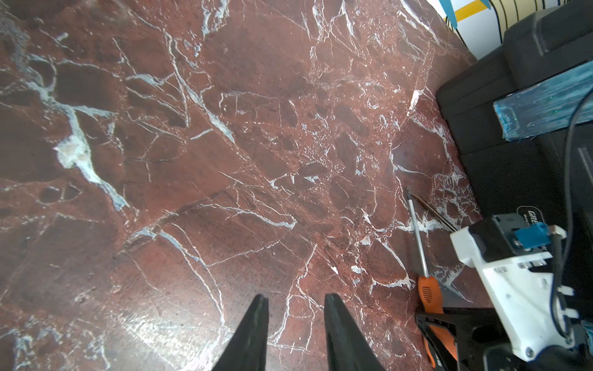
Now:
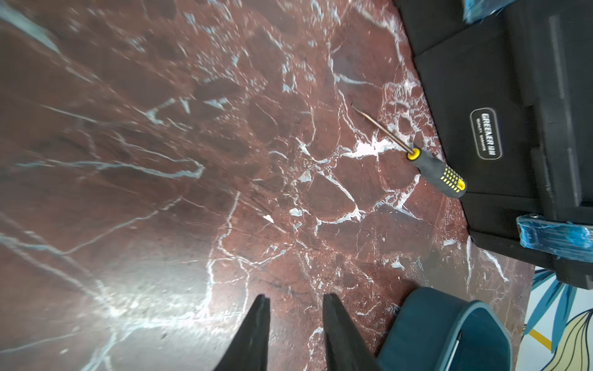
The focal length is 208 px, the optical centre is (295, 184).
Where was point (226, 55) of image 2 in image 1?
[321, 149]
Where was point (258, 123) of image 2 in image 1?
[336, 195]
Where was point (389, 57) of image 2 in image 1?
[437, 154]
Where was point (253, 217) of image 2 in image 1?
[323, 266]
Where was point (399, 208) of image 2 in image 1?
[448, 285]
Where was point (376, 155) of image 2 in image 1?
[426, 232]
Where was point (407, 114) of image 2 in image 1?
[454, 200]
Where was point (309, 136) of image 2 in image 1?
[371, 209]
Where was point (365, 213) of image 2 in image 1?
[415, 283]
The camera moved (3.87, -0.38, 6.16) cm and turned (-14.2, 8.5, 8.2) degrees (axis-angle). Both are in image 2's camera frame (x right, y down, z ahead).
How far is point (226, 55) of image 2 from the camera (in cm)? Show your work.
In image 1: (321, 149)
Lens distortion: small, but non-square pixels can throw off triangulation
Depth ≈ 15.9 cm
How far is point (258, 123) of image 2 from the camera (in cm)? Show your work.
In image 1: (336, 195)
Lens distortion: small
With the camera's turn undone = (336, 195) rotated by (14.2, -8.5, -8.2) degrees = (303, 139)
Shift in x = 303 − 258 = 45 px
Pixels from centre = 303 − 295 = 8 px
Depth = (focal length × move right − pixels from centre × move ahead) ÷ shift = (208 × 3.87 − 8 × 6.16) ÷ 45 = (804.96 − 49.28) ÷ 45 = 755.68 ÷ 45 = 16.8 cm
